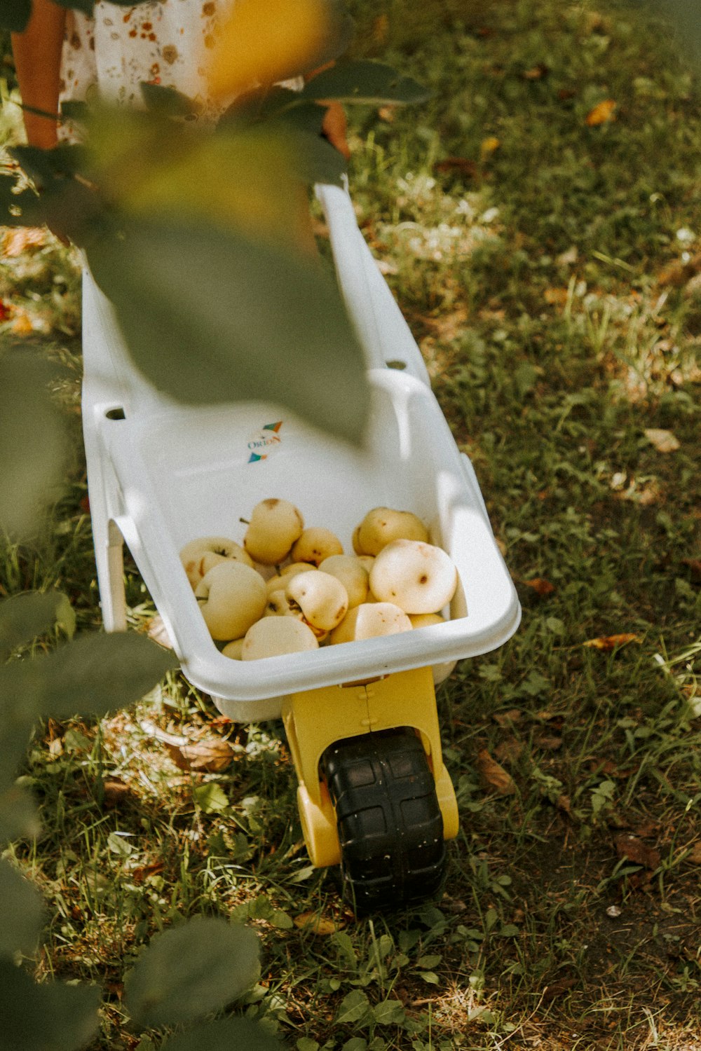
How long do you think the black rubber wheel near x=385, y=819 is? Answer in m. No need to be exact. 0.14 meters
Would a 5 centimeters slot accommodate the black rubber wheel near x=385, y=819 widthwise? no
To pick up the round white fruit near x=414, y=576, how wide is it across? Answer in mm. 72 millimeters
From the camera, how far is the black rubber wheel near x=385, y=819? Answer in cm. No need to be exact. 123 centimeters
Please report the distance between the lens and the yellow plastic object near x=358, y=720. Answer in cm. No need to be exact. 127 centimeters
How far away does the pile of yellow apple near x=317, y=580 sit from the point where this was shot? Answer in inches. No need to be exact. 51 inches
